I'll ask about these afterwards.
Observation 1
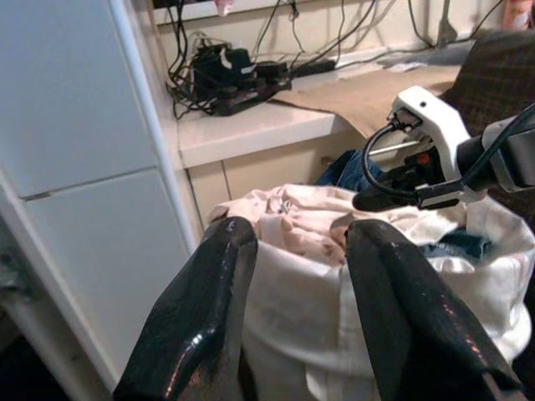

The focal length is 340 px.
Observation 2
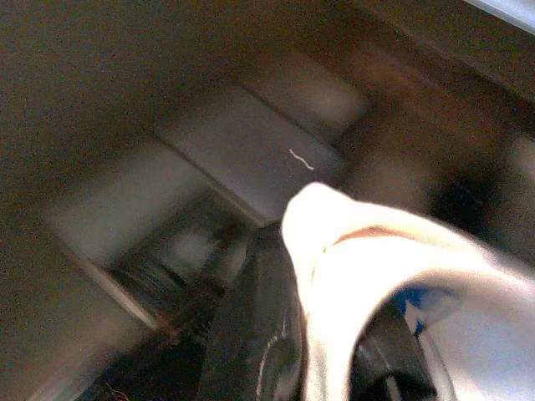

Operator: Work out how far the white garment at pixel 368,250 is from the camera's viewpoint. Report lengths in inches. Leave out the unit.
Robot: 2.5
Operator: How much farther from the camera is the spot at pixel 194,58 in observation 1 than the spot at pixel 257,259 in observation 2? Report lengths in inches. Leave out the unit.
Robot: 30.4
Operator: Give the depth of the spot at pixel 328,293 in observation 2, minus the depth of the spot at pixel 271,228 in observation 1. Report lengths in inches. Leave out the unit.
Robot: -14.5
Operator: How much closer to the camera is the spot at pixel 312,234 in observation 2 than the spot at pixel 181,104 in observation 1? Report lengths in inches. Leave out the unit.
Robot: 31.5
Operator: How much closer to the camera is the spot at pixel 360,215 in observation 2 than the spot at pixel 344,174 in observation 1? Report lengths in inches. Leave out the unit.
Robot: 22.8
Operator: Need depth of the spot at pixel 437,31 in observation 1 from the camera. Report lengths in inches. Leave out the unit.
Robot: 42.4
